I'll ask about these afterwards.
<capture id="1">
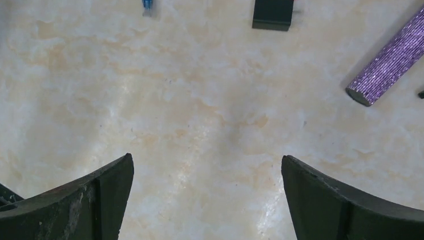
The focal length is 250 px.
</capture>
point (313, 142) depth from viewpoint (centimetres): 32.7
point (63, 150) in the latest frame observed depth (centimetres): 36.8
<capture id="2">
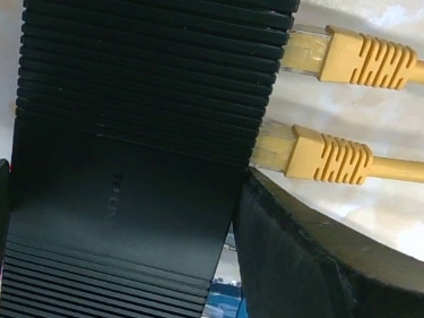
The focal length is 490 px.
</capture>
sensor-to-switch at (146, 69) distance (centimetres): 11.7
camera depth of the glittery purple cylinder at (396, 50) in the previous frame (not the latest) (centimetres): 28.7
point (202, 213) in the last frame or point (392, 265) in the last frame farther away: point (202, 213) in the last frame
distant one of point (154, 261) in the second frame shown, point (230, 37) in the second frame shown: point (154, 261) in the second frame shown
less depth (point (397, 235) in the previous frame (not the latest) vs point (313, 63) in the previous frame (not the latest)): point (397, 235) in the previous frame (not the latest)
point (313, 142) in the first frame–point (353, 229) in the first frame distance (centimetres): 27.0
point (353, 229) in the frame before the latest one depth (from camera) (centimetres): 7.3
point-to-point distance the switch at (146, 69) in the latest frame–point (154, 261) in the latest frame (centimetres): 6.1
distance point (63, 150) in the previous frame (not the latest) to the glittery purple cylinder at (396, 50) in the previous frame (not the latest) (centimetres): 46.6
